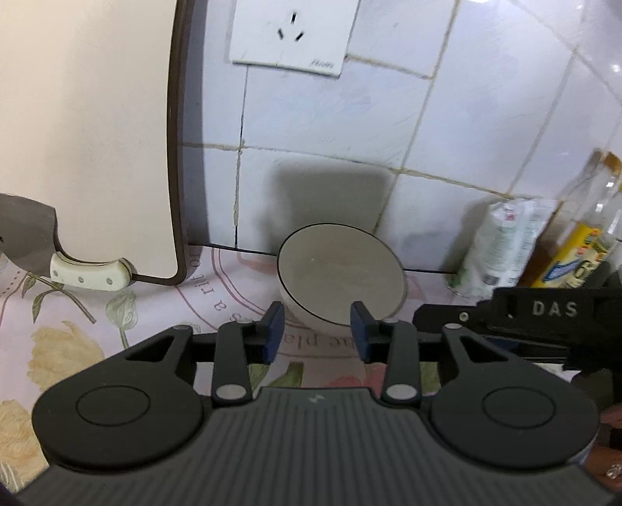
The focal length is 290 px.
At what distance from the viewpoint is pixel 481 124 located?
0.766 feet

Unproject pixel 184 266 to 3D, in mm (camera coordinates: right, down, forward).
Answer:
(-127, 28, 267)

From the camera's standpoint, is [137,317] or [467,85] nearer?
[467,85]

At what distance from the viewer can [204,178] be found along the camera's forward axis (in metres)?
0.27

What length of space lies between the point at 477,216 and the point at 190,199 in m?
0.33

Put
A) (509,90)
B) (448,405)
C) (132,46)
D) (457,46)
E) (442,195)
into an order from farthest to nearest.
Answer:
(442,195)
(509,90)
(457,46)
(132,46)
(448,405)

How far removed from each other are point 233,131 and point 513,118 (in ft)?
0.91

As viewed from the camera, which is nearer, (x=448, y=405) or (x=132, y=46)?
(x=448, y=405)

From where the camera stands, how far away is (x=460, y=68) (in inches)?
7.74

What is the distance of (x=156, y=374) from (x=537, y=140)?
37.0 cm

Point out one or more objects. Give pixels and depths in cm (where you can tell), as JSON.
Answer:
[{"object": "wall socket", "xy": [292, 35], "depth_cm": 17.7}, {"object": "cleaver", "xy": [78, 270], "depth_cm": 23.1}, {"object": "white bowl", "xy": [340, 274]}, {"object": "cutting board", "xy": [89, 129], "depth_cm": 17.3}]

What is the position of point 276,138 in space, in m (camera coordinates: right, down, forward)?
(-0.032, -0.088, 0.245)

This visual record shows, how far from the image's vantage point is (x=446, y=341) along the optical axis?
8.2 cm

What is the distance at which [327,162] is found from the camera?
264 millimetres

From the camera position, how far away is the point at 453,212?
310 millimetres

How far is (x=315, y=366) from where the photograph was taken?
247 mm

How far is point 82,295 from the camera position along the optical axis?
0.23m

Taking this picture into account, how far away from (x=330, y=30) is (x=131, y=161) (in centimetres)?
18.5
